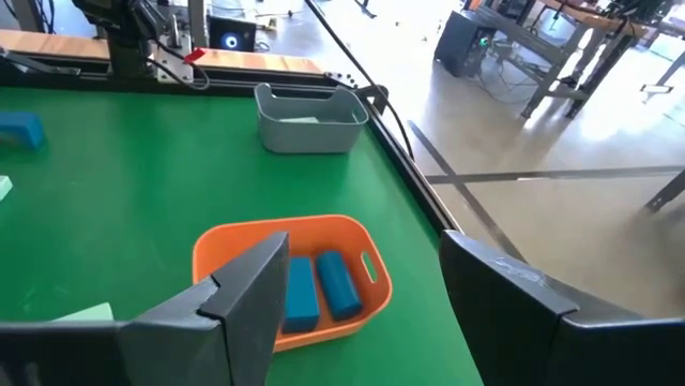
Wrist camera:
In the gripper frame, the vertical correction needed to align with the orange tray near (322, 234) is 103mm down.
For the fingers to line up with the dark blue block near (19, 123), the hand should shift 356mm left.
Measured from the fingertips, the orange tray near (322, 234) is 232mm away.
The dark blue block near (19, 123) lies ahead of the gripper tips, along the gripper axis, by 275mm.
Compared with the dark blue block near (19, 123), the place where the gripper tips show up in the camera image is lower.
